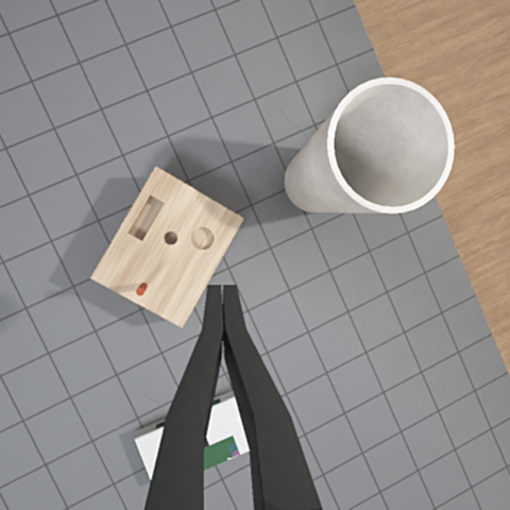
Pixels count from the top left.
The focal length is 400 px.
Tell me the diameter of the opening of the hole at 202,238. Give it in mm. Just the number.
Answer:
15
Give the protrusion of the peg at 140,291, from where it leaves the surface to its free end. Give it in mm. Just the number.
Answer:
36
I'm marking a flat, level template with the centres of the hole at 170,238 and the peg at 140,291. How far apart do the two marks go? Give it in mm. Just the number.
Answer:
35
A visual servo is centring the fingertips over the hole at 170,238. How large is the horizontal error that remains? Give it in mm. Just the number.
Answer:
34
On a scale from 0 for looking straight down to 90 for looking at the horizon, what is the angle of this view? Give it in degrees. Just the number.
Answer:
12
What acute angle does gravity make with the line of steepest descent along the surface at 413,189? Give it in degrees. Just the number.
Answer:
5
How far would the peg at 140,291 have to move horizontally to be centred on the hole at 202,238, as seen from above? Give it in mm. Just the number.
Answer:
48
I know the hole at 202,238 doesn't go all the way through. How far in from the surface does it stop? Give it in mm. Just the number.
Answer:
5
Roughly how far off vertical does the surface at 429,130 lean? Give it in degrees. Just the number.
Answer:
5
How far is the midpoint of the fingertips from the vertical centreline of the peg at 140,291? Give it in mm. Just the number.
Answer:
37
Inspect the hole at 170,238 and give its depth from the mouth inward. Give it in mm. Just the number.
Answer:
10
